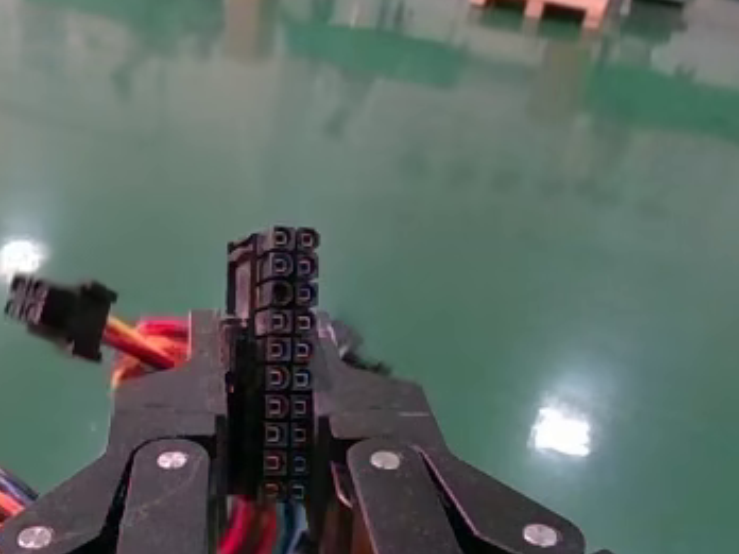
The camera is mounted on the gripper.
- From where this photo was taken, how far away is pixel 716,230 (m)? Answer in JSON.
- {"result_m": 3.450}
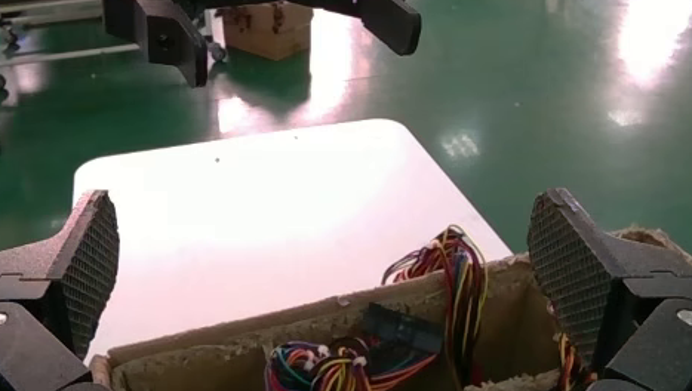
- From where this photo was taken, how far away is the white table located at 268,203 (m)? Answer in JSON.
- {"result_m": 0.923}
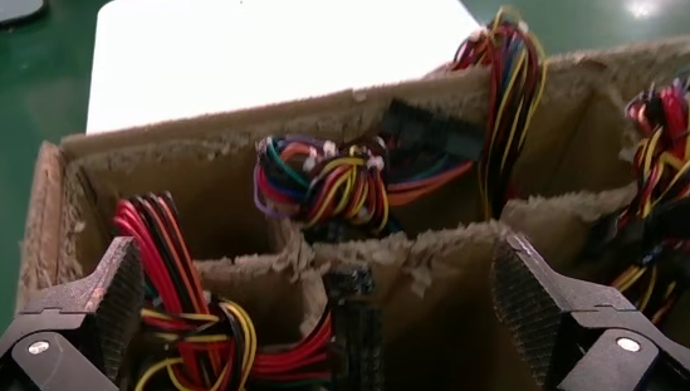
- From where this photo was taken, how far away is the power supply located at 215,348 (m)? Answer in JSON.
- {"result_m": 0.204}
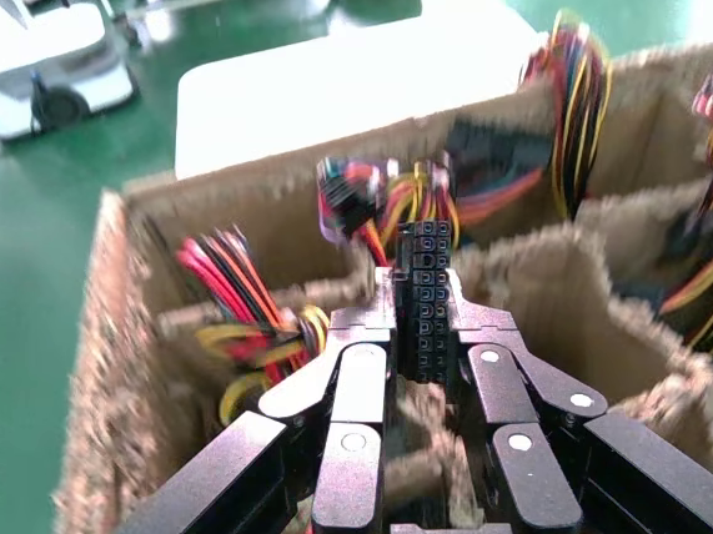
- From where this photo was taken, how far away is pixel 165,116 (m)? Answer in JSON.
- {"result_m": 2.180}
